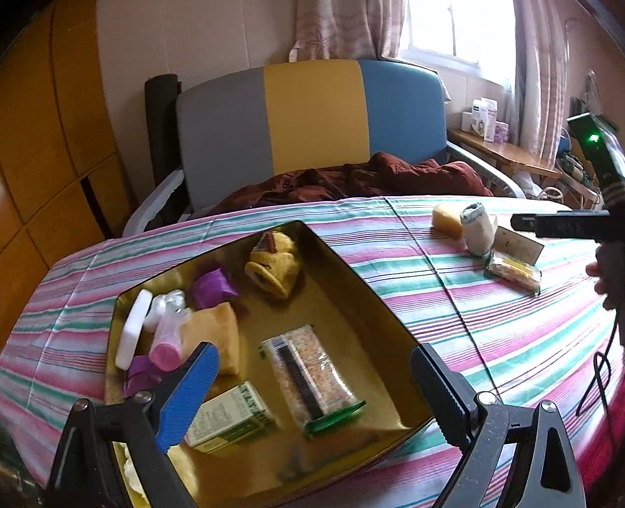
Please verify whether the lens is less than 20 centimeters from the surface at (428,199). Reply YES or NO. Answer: NO.
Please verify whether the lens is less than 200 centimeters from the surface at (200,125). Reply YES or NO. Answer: YES.
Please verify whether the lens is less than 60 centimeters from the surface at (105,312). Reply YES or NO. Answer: YES.
